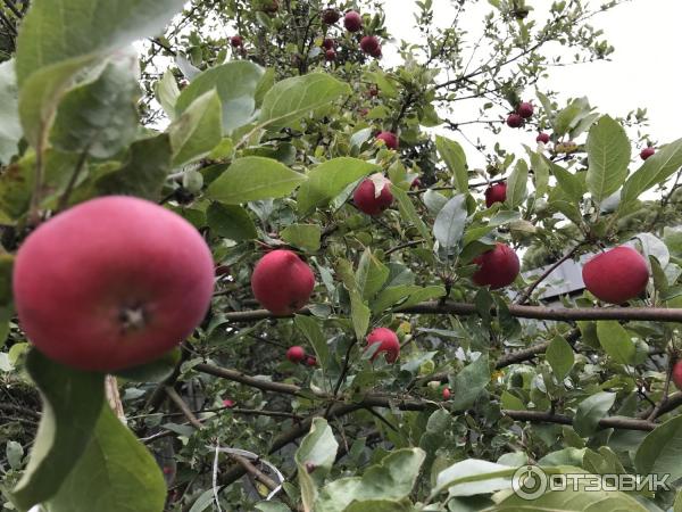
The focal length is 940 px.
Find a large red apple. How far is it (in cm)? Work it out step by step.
Location: (113, 282)
Endpoints: (17, 303), (210, 262)
Apparent size = √((210 - 17)² + (303 - 262)²) = 197 px
Physical size ≈ 6.1 cm
Distance = focal length × physical size / apparent size = 940 × 6.1 / 197 = 29.1 cm
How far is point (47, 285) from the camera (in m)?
0.287
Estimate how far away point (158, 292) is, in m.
0.297
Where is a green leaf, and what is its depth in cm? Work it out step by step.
Location: (100, 112)
Endpoints: (69, 150), (136, 55)
Apparent size = √((136 - 69)² + (150 - 55)²) = 116 px
Physical size ≈ 4.2 cm
Distance = focal length × physical size / apparent size = 940 × 4.2 / 116 = 34.0 cm
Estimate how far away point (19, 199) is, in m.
0.342
